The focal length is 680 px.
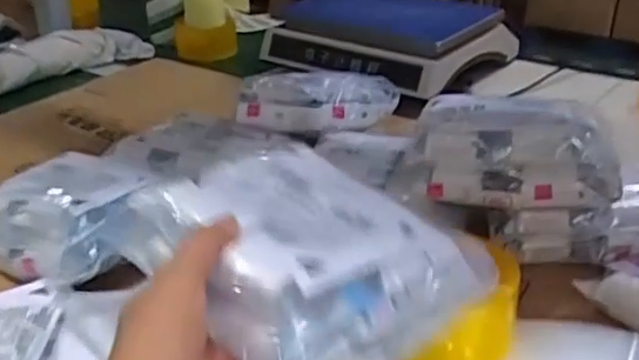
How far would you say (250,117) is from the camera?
75.0 cm

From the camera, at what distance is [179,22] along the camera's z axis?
1205 millimetres

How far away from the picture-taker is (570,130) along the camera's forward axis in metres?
0.594

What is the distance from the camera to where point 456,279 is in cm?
40.4

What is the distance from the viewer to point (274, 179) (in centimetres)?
44.5

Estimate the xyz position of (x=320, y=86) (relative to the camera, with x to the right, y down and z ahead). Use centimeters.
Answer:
(0.1, -10.8, 77.9)

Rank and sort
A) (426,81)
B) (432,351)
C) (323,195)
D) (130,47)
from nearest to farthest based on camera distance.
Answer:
(323,195) → (432,351) → (426,81) → (130,47)

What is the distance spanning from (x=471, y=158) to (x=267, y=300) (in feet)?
1.059

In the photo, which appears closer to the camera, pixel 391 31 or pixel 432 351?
pixel 432 351

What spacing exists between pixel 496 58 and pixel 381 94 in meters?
0.407

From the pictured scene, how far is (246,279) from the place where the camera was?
1.159ft

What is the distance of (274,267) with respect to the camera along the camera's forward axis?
0.358 meters

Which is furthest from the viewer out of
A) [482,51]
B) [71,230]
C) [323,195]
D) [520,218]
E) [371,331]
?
[482,51]

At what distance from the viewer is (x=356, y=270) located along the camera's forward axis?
36.3cm

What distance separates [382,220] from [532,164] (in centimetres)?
25.0

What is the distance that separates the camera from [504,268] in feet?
1.660

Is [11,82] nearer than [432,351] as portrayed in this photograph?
No

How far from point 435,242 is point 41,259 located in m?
0.345

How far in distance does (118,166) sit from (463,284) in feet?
1.282

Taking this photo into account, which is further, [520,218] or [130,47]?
[130,47]

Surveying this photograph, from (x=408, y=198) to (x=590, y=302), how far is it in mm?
184

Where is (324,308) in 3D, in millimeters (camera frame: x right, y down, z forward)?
(3, 66, 346)

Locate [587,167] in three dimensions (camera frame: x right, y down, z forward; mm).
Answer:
(229, -11, 575)
